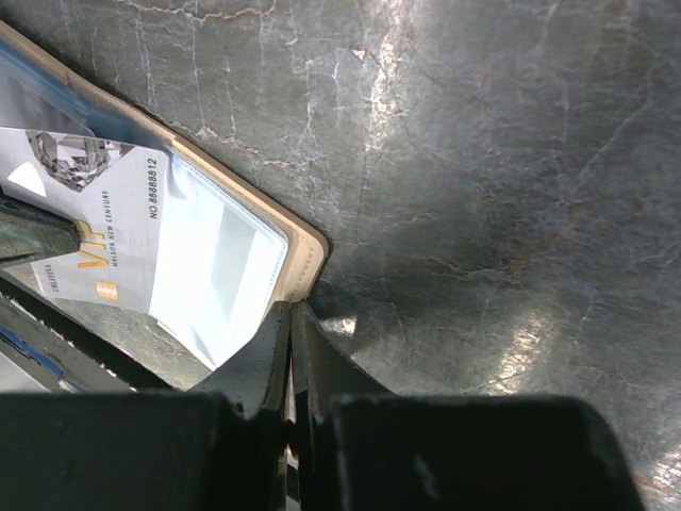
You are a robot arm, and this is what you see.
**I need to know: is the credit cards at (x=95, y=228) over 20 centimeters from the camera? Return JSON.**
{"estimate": false}

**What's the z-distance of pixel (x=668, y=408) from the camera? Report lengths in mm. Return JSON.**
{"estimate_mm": 106}

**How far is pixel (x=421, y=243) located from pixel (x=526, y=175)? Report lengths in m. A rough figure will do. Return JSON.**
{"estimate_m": 0.03}

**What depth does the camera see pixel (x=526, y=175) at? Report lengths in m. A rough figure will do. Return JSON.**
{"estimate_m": 0.09}

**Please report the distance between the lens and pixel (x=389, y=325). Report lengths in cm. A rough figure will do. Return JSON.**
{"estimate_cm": 13}

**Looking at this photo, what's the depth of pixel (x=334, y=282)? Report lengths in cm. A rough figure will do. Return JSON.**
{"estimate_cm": 14}

